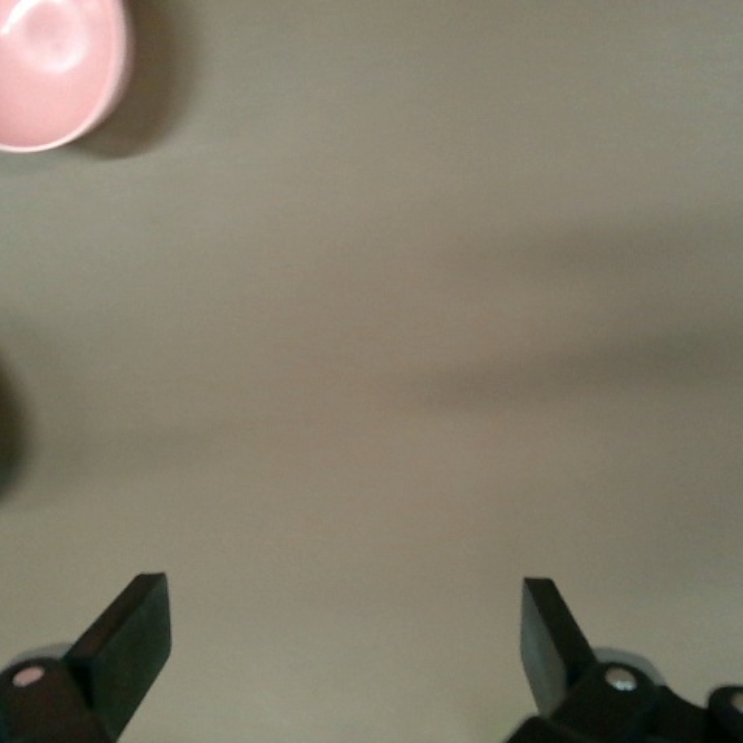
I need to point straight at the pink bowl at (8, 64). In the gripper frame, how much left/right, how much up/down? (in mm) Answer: Left: 232 millimeters, up: 231 millimeters.
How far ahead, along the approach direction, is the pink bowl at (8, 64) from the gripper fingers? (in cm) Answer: Approx. 24.6 centimeters.
